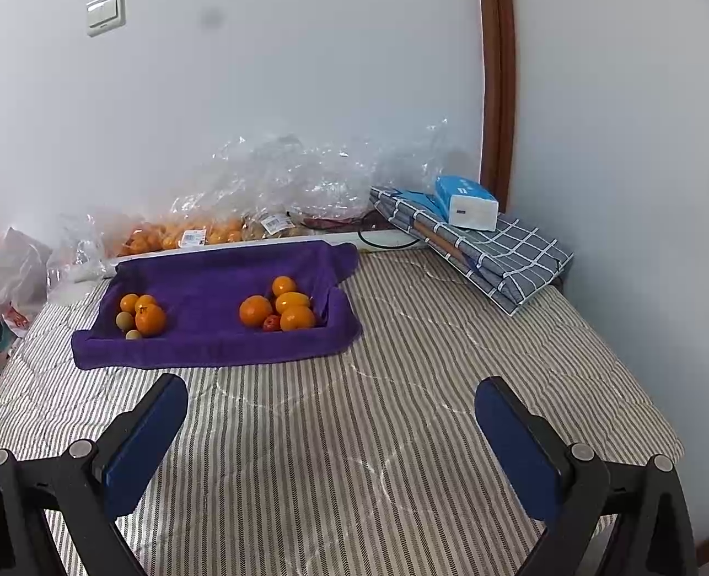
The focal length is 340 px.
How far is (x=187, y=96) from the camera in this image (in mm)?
517

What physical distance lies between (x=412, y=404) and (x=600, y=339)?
0.974 ft

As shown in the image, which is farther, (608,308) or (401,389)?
(608,308)

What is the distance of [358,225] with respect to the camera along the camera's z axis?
59.6 cm

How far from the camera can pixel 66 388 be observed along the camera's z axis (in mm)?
305

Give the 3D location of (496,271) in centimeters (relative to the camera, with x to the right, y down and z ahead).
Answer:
(19.0, -2.1, 42.7)

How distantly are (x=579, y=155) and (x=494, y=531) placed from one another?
56.3cm

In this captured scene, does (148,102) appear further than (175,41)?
Yes

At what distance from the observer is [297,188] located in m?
0.61

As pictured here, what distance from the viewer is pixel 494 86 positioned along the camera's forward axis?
1.946 ft

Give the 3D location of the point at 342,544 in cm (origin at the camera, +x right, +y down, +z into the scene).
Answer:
(-0.5, 19.9, 20.9)

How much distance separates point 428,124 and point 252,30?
0.41m

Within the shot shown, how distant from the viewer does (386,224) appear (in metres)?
0.59

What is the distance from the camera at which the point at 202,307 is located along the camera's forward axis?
44.3cm

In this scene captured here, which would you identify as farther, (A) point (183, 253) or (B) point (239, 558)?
(A) point (183, 253)

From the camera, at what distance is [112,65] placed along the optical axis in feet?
1.41

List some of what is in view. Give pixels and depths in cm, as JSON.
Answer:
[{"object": "small red fruit", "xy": [271, 323], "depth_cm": 38.8}, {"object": "purple towel", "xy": [215, 285], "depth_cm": 48.2}, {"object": "blue-white box", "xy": [468, 203], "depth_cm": 53.0}]

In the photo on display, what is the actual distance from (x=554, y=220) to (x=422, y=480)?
537 millimetres
